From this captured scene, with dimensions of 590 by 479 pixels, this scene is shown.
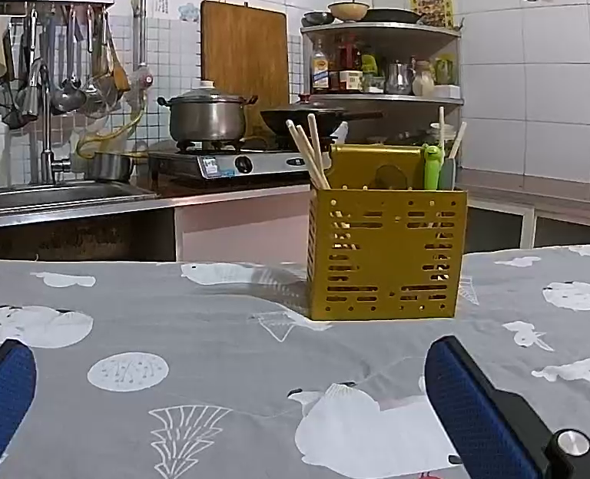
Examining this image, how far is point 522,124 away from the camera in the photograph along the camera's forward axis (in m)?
1.87

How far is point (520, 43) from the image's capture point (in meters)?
1.79

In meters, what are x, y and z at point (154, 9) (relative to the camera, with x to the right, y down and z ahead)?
(-0.506, -0.863, 1.574)

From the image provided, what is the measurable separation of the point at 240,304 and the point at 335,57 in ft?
6.10

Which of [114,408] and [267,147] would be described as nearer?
[114,408]

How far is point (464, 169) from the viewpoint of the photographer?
2050mm

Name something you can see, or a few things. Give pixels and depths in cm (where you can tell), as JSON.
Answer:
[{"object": "gas stove", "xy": [220, 165], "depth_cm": 130.2}, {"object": "grey patterned tablecloth", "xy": [196, 458], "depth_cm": 24.8}, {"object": "sink", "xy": [60, 199]}, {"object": "yellow slotted utensil holder", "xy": [385, 254], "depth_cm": 45.1}, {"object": "corner shelf", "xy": [382, 60], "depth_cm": 214.2}]

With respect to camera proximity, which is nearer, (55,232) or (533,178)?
(55,232)

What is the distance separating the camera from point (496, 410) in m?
0.08

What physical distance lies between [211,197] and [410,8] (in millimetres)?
1662

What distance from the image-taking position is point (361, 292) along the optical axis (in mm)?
459

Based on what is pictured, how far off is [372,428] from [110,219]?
39.89 inches

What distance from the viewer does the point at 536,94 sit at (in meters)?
1.79

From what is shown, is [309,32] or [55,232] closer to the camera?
[55,232]

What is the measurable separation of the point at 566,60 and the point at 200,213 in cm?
160.4

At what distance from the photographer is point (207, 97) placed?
138.1 centimetres

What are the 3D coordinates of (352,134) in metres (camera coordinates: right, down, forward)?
(0.292, -0.517, 2.322)

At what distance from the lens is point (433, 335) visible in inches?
16.61
